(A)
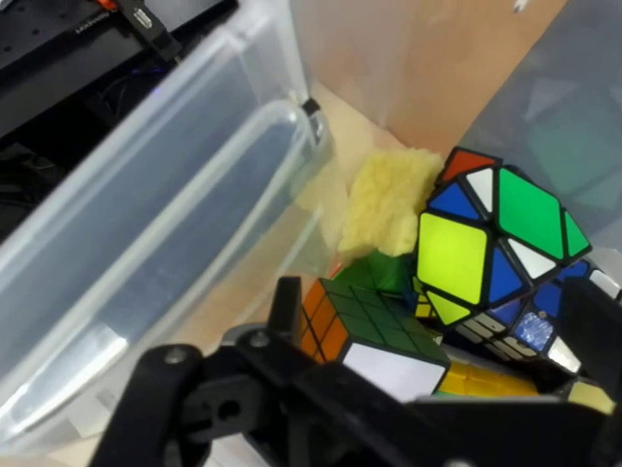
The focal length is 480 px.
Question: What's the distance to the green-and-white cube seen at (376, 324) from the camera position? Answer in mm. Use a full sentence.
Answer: The green-and-white cube seen at (376, 324) is at a depth of 213mm.

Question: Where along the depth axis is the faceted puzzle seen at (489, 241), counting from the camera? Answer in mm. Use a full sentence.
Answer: Measured from the camera, the faceted puzzle seen at (489, 241) is 188mm away.

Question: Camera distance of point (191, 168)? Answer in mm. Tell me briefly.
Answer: Measured from the camera, point (191, 168) is 118mm away.

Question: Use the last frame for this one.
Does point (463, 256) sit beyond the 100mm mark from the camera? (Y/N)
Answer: Y

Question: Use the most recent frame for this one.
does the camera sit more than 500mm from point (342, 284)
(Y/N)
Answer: N

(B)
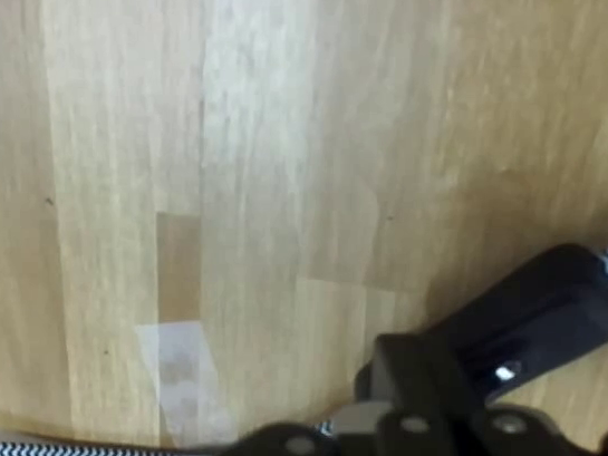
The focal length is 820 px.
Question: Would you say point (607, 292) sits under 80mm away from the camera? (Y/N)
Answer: N

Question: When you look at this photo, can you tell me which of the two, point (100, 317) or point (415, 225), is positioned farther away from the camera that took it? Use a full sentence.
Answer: Between point (100, 317) and point (415, 225), the greater distance from the camera belongs to point (100, 317).

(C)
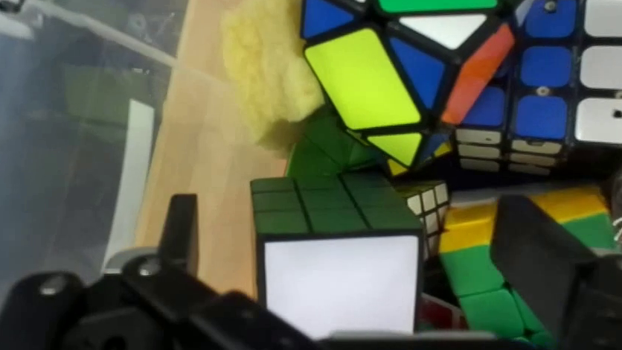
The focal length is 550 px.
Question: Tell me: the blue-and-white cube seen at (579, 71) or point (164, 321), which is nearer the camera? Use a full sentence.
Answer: Comparing the blue-and-white cube seen at (579, 71) and point (164, 321), the smaller distance from the camera belongs to point (164, 321).

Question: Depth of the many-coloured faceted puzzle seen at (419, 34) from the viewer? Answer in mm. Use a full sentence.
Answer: In camera coordinates, the many-coloured faceted puzzle seen at (419, 34) has a depth of 157mm.

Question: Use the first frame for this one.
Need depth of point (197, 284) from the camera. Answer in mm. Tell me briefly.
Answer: The picture puts point (197, 284) at a depth of 133mm.

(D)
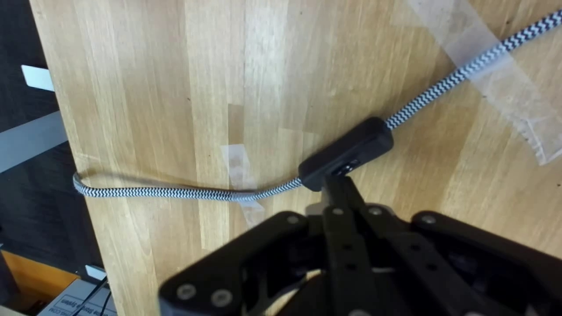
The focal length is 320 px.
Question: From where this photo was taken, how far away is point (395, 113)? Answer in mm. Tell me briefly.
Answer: The estimated depth of point (395, 113) from the camera is 173mm.

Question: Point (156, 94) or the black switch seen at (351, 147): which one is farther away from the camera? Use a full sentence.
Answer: Checking point (156, 94) against the black switch seen at (351, 147), the farther from the camera turns out to be point (156, 94).

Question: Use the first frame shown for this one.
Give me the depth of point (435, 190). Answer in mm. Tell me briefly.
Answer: Measured from the camera, point (435, 190) is 213mm away.

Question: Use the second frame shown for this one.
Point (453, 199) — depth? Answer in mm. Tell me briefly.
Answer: The estimated depth of point (453, 199) from the camera is 169mm.

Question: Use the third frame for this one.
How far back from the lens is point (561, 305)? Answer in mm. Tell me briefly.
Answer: The distance between the lens and point (561, 305) is 139mm.

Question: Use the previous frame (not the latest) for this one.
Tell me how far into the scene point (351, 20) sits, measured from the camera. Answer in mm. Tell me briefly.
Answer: The distance from the camera to point (351, 20) is 167mm.

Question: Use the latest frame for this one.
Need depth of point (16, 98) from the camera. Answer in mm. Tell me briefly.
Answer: Point (16, 98) appears at a camera distance of 1218mm.

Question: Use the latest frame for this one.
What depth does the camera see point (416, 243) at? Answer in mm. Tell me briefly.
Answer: The picture puts point (416, 243) at a depth of 99mm.

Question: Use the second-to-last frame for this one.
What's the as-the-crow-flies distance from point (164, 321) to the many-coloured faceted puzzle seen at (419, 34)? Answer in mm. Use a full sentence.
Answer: The estimated distance from the many-coloured faceted puzzle seen at (419, 34) to point (164, 321) is 105mm.

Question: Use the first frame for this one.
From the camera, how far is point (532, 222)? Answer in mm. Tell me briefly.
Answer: The estimated depth of point (532, 222) from the camera is 198mm.

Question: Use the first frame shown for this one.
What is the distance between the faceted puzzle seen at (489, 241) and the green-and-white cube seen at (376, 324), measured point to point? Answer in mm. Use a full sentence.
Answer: In the real scene, the faceted puzzle seen at (489, 241) and the green-and-white cube seen at (376, 324) are separated by 62mm, point to point.

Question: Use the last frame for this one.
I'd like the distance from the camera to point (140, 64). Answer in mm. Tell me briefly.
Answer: Point (140, 64) sits 206mm from the camera.

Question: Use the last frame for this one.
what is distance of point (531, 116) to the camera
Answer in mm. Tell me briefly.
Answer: The distance between the lens and point (531, 116) is 160mm.

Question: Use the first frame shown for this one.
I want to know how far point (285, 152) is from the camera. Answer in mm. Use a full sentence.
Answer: From the look of it, point (285, 152) is 123mm from the camera.

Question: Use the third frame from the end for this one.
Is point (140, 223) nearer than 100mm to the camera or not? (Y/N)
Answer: N

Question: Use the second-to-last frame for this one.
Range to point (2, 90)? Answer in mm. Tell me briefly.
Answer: The camera is separated from point (2, 90) by 110mm.

